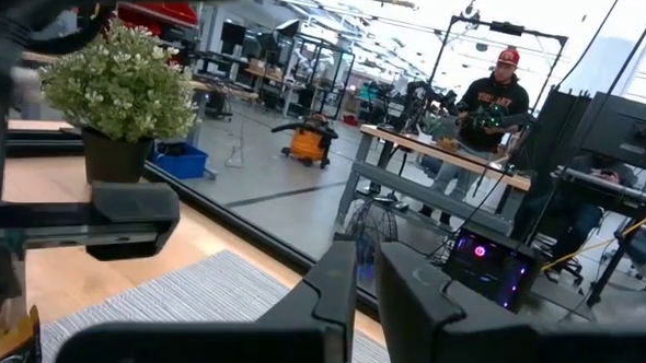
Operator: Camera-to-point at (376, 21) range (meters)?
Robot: 4.64 m
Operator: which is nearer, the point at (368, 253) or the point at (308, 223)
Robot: the point at (368, 253)
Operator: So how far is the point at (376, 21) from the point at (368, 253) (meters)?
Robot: 3.78 m
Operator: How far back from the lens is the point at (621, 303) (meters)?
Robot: 2.74 m
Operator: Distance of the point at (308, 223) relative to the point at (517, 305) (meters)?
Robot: 1.52 m
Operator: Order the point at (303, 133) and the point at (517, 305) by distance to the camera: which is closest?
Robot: the point at (517, 305)
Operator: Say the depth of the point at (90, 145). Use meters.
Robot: 0.47 m
